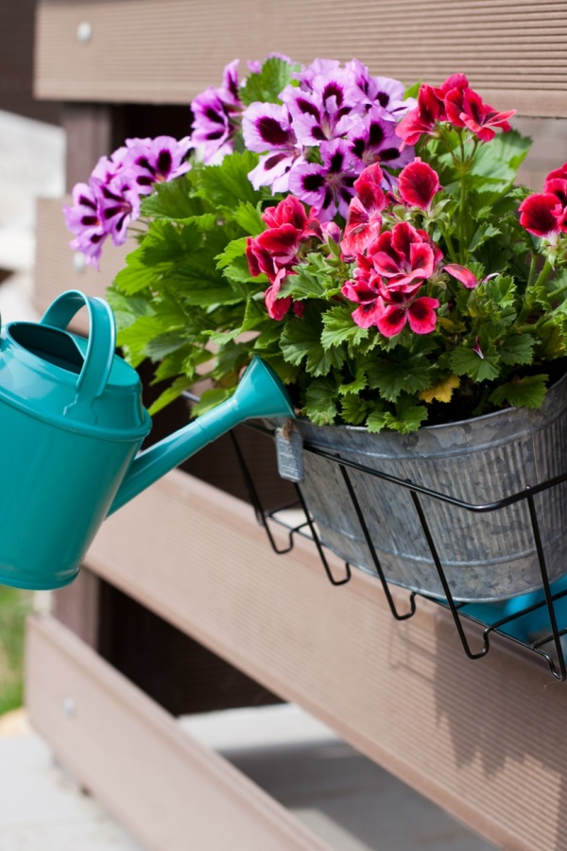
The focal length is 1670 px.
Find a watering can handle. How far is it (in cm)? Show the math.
Location: (94, 343)
Edges: (76, 289), (99, 395)
Size in pixels = √((99 - 76)² + (395 - 289)²) = 108 px
Real size ≈ 8.9 cm
Distance = focal length · real size / size in pixels = 1670 · 8.9 / 108 = 137.6 cm
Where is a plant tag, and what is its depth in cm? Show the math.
Location: (289, 454)
Edges: (285, 425), (293, 480)
Size in pixels = √((293 - 285)² + (480 - 425)²) = 56 px
Real size ≈ 4.9 cm
Distance = focal length · real size / size in pixels = 1670 · 4.9 / 56 = 146.1 cm
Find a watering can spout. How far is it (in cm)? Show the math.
Location: (207, 429)
Edges: (109, 511), (279, 380)
Size in pixels = √((279 - 109)² + (511 - 380)²) = 215 px
Real size ≈ 18.5 cm
Distance = focal length · real size / size in pixels = 1670 · 18.5 / 215 = 143.7 cm
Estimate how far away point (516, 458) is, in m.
1.33
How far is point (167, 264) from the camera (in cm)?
145.7
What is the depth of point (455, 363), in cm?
129.4
